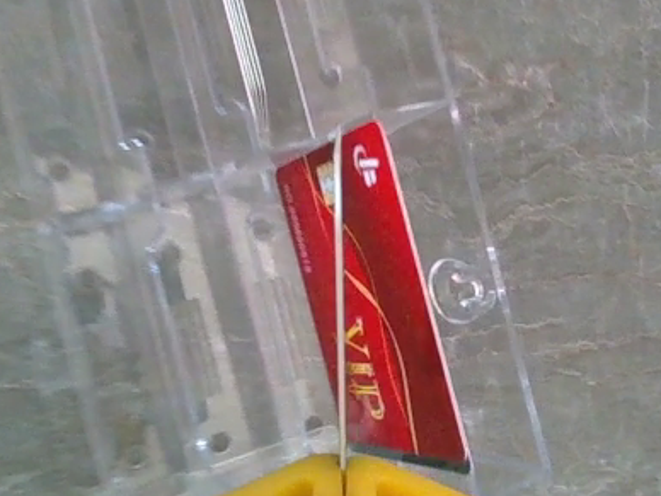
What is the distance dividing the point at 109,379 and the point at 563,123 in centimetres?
22.6

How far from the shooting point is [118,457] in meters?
0.223

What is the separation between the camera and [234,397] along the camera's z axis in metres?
0.240

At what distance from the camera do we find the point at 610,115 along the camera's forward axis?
321mm

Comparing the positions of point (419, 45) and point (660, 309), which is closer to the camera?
point (419, 45)

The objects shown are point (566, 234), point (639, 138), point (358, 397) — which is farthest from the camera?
point (639, 138)

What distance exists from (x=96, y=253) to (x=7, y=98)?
5.8 cm

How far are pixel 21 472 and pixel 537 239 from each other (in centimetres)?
22.2

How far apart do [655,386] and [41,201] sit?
0.921 feet

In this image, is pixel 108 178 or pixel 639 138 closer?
pixel 108 178

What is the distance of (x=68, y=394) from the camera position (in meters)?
0.220

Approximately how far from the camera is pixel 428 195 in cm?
27.8

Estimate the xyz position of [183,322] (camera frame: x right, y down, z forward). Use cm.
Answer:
(-5.2, 2.6, 23.5)

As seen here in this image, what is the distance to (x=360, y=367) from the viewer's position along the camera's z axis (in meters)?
0.187

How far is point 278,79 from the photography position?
0.844 feet

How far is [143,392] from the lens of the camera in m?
0.228

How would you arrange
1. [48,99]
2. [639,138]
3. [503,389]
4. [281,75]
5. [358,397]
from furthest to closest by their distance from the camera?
[639,138] → [503,389] → [281,75] → [48,99] → [358,397]

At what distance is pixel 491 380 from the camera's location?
0.922ft

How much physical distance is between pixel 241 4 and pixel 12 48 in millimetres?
83

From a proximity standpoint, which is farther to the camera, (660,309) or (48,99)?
(660,309)

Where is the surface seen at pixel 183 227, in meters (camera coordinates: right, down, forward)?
(-0.052, -0.007, 0.238)

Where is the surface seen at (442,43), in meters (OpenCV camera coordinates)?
(0.049, -0.089, 0.287)

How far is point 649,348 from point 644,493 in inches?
2.65
